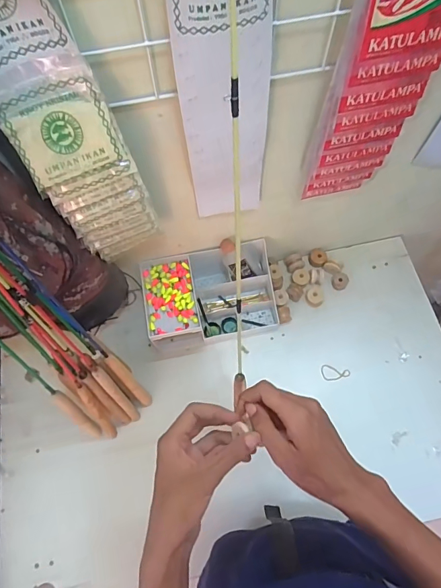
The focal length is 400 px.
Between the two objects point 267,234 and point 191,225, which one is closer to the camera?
point 191,225

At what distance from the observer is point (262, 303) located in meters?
0.780

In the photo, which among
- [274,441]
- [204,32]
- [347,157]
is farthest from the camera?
[347,157]

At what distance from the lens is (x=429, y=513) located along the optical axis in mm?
648

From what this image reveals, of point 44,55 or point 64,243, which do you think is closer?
point 44,55

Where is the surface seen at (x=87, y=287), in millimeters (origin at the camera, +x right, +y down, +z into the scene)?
(-185, -9, 564)

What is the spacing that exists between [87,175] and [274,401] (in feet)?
0.973

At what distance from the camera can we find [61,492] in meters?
0.676

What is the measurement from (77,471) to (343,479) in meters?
0.498

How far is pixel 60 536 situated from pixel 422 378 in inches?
26.13

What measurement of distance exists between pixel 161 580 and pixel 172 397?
0.420 m

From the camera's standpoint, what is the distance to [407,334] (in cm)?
73.8

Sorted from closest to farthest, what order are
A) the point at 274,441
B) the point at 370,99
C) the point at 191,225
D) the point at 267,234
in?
the point at 274,441 → the point at 370,99 → the point at 191,225 → the point at 267,234

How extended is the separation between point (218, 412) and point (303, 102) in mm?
363

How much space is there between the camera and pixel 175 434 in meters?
0.395

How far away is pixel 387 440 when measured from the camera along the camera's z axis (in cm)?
68.9

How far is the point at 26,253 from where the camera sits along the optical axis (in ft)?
1.453

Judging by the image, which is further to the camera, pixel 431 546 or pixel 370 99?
pixel 370 99

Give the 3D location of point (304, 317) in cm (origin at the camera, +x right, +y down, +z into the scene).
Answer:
(16.0, 4.4, 76.5)

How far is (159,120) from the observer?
17.64 inches

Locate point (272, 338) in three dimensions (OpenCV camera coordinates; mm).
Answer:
(97, 84, 756)

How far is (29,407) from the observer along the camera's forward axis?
2.349ft

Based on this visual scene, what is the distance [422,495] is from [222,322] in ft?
1.437
